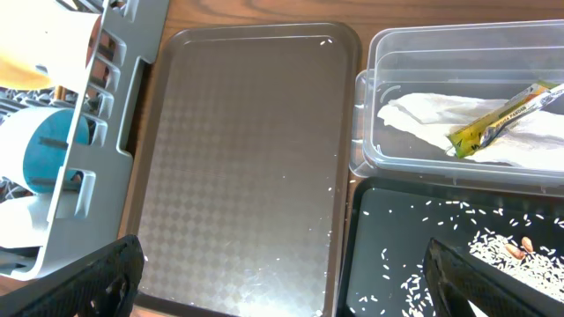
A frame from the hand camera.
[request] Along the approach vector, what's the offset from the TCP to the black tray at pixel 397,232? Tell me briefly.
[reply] 19.3 centimeters or so.
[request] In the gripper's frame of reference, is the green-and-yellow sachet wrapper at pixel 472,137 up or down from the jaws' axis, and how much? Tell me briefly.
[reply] The gripper should go 3.2 centimeters down.
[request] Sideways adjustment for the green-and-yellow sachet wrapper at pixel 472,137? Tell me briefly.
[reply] It's 19.8 centimeters to the right.
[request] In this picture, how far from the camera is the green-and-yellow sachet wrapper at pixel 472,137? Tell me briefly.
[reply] Roughly 29.2 centimeters from the viewpoint.
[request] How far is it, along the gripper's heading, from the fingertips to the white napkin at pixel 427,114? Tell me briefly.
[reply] It's 24.3 centimeters.
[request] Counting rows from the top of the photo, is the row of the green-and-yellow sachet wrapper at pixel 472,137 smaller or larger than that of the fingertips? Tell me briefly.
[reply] The row number is smaller for the green-and-yellow sachet wrapper at pixel 472,137.
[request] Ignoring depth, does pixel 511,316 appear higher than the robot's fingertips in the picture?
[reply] No.
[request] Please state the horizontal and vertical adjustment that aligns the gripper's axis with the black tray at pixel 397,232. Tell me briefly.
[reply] It's 13.4 centimeters to the right and 14.4 centimeters down.
